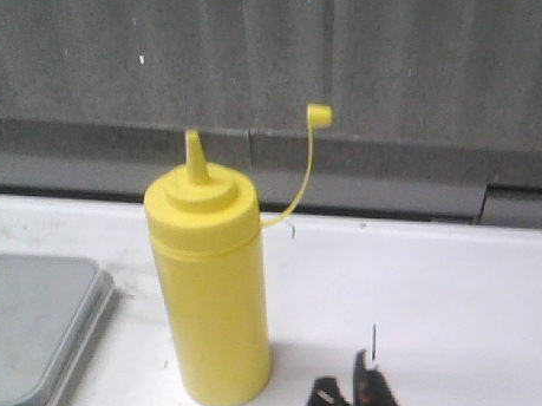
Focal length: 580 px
In this picture, the tall yellow plastic squeeze bottle is positioned, with respect to the scale at (34, 309), to the right.
The way the scale at (34, 309) must go, vertically in the frame, to land at the tall yellow plastic squeeze bottle is up.
